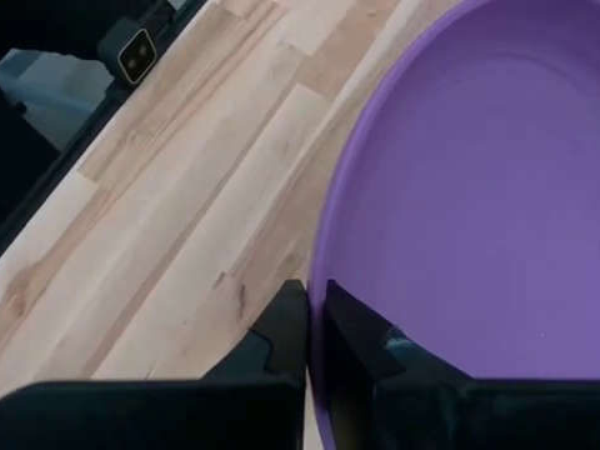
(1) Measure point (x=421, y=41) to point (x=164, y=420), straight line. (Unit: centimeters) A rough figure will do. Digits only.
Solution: 11
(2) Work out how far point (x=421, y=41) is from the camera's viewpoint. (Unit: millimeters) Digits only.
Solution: 114
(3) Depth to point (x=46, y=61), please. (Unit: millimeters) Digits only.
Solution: 1099
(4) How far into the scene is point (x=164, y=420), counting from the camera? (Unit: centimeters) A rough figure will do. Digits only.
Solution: 3
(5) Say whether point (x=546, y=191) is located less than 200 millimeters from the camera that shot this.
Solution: Yep
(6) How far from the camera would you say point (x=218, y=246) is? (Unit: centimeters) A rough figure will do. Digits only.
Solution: 38
